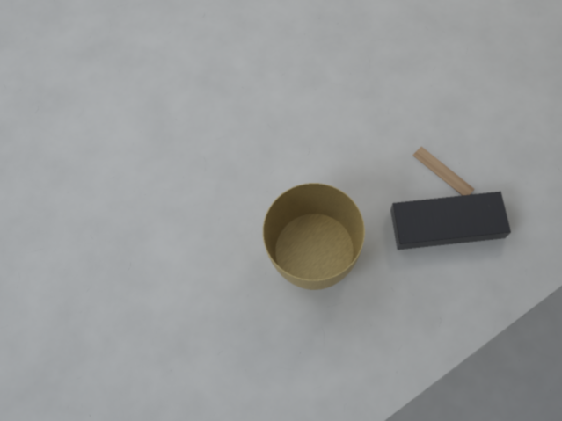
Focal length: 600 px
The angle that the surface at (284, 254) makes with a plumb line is 90 deg.
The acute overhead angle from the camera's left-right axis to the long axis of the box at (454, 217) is 5 deg.
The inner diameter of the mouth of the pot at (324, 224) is 118 mm.
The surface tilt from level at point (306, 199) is 85 deg.
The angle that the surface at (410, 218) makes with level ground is 0 deg.
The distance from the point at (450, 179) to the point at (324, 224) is 185 mm.
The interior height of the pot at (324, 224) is 90 mm.
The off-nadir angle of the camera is 19 deg.
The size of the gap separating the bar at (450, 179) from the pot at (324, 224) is 141 mm.
